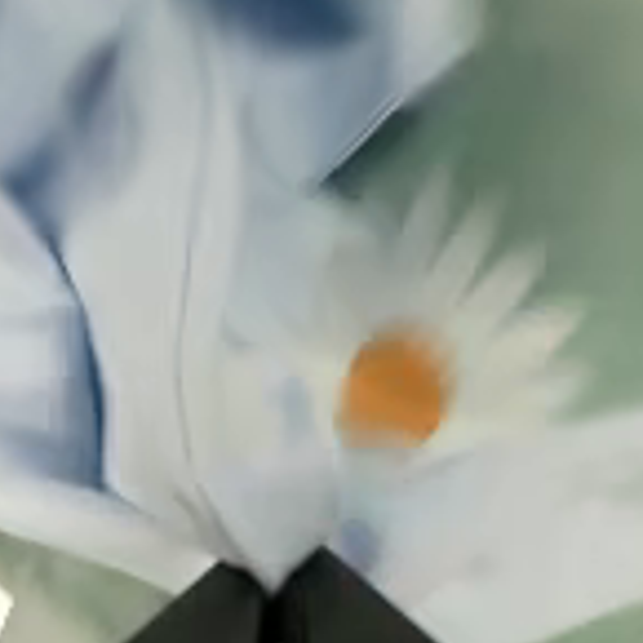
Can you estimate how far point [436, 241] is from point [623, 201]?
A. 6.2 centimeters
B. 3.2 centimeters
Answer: A
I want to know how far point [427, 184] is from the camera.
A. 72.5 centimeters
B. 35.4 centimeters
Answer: B
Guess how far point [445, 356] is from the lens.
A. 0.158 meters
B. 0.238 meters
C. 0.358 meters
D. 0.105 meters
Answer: C
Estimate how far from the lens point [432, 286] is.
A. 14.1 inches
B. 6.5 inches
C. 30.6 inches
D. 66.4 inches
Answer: A
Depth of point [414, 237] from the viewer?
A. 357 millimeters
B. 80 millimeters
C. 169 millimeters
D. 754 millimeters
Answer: A
